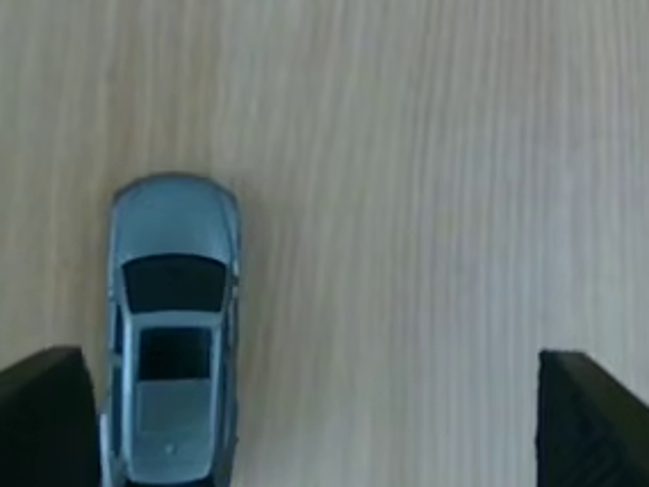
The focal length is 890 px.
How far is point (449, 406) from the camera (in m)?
0.205
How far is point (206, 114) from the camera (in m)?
0.200
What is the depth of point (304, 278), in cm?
20.1
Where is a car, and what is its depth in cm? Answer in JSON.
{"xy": [174, 249], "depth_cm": 17.9}
